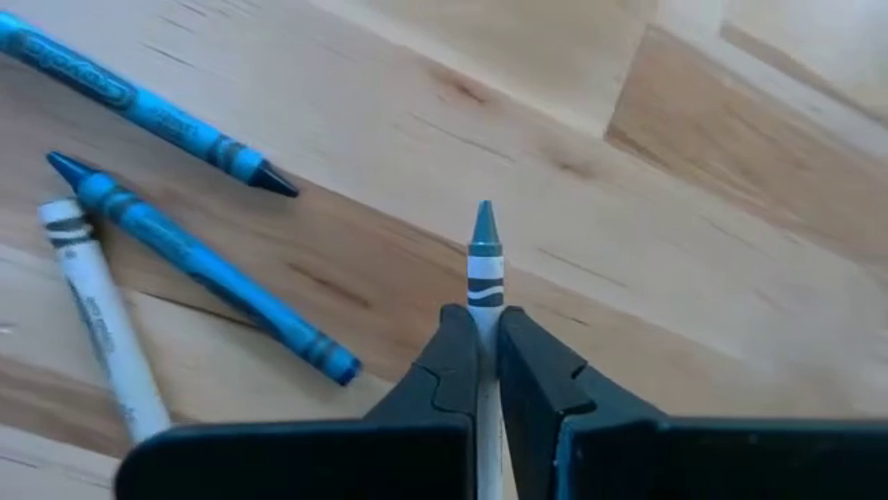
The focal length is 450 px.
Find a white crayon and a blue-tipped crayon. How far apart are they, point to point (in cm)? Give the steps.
White crayon: pixel (70, 229), depth ≈ 10.8 cm
Blue-tipped crayon: pixel (108, 200), depth ≈ 10.9 cm
Gap across the image ≈ 1.1 cm
Depth gap = 10.9 − 10.8 = 0.1 cm
Distance = √(gap across the image² + depth gap²) = √(1.1² + 0.1²) = 1.1 cm
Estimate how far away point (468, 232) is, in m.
0.13
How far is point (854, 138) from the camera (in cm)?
14.4
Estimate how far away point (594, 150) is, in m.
0.13
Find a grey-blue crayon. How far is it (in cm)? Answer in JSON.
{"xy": [29, 46], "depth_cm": 10.4}
